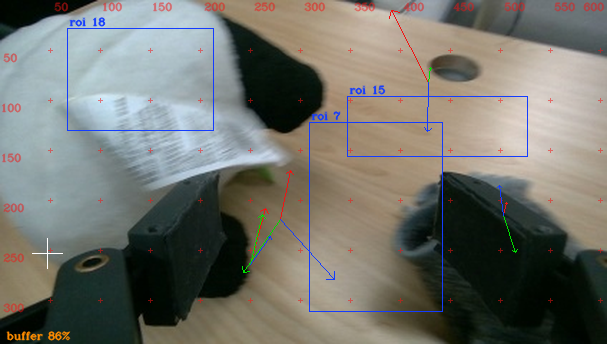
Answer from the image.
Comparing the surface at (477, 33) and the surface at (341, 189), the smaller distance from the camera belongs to the surface at (341, 189).
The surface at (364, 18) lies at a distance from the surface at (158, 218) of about 15.8 inches.
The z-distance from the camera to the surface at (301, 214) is 8.8 inches.
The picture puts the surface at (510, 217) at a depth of 2.8 inches.
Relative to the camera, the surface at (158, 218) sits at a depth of 2.7 inches.
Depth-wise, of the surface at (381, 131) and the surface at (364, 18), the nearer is the surface at (381, 131).
